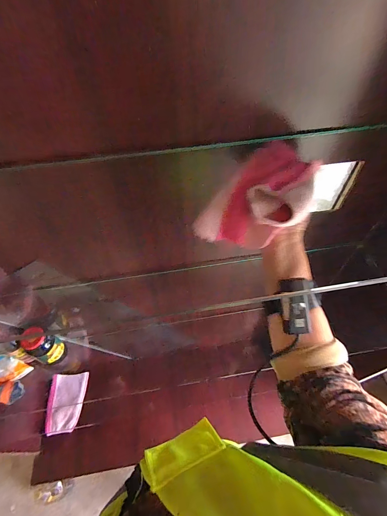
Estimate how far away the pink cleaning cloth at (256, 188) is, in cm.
40.6
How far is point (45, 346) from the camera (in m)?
0.82
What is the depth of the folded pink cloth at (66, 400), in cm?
113.4
